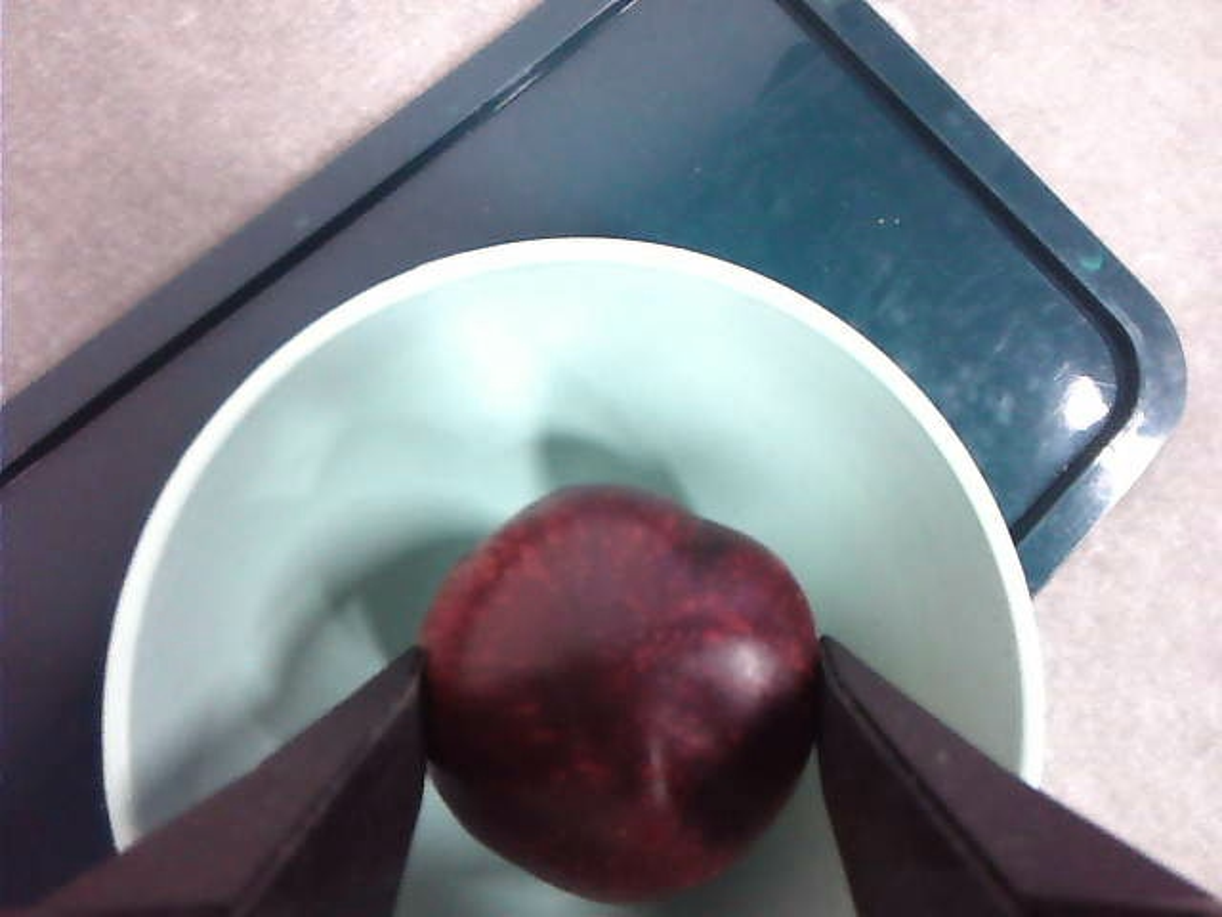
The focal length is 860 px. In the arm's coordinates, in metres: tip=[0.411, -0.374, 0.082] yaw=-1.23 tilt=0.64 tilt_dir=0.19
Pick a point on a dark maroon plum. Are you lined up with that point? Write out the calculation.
Dark maroon plum: pixel (623, 747)
Where the gripper would land, going straight down: (632, 668)
Error right in the picture ≈ -0.003 m
Error up in the picture ≈ -0.009 m
Picture right, in the arm's axes = (cos(yaw), sin(yaw)) = (cos(-1.23), sin(-1.23)) = (0.334, -0.942)
Picture up, in the arm's axes = (-sin(yaw), cos(yaw)) = (0.942, 0.334)
Move = error right × picture right + error up × picture up = -0.003 × (0.334, -0.942) + (-0.009) × (0.942, 0.334) = (-0.009, 0.000) m
Goal = tip + move = (0.411, -0.374) + (-0.009, 0.000) = (0.402, -0.374) m
Distance to move = √((-0.009)² + 0.000²) = 0.009 m
Lined up (within 0.02 m)? 0.009 < 0.02, so yes
